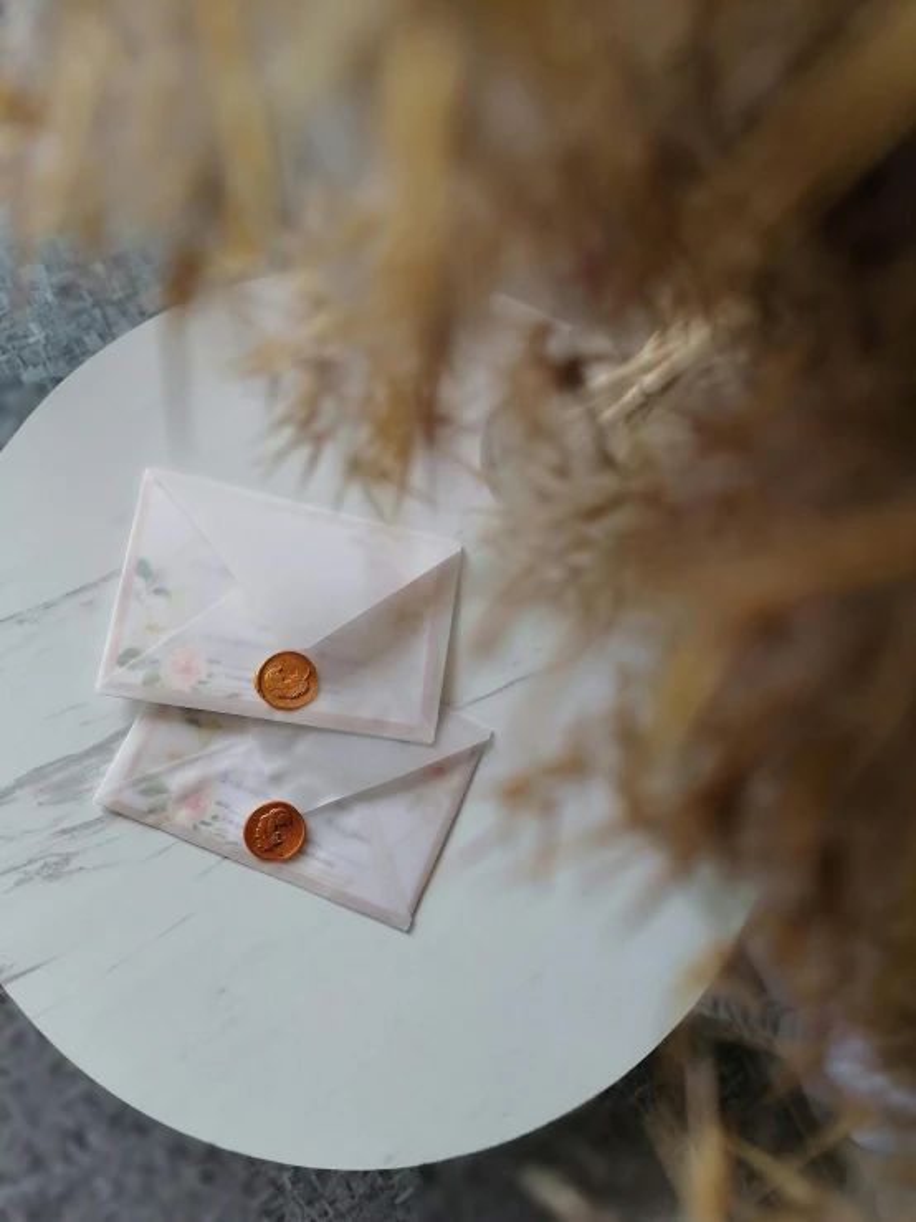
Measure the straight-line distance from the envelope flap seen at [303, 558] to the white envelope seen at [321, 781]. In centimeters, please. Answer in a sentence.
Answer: It comes to 11.5 cm.
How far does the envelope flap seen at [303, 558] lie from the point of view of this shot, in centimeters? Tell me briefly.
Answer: 83.4 cm, roughly.
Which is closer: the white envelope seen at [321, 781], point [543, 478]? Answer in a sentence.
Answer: Point [543, 478] is the nearer one.
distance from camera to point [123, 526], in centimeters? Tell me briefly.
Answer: Maybe 84.5 cm.
